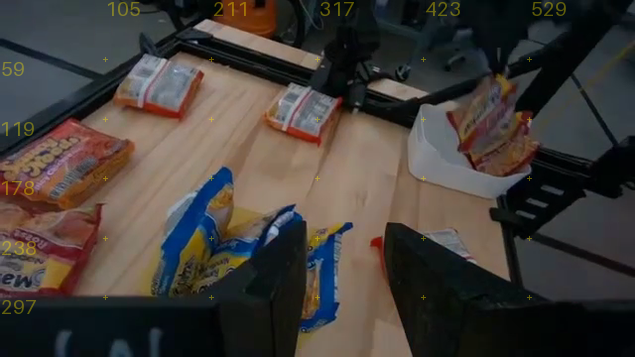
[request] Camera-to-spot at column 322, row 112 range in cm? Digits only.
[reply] 61.1
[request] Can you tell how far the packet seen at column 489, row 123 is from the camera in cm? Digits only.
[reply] 53.7
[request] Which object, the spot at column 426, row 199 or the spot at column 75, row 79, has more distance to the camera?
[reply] spot at column 75, row 79
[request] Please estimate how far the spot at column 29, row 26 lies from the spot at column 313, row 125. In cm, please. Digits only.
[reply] 260.3
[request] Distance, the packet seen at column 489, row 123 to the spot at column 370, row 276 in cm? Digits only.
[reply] 32.9
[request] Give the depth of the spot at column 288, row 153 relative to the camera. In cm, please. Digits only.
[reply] 56.5
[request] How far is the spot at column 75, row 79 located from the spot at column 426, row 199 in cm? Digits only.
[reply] 217.0
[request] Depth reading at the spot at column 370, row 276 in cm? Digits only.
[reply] 43.6
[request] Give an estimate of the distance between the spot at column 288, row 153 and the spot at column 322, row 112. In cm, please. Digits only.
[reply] 11.2
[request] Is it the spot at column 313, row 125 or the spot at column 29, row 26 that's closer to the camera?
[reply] spot at column 313, row 125
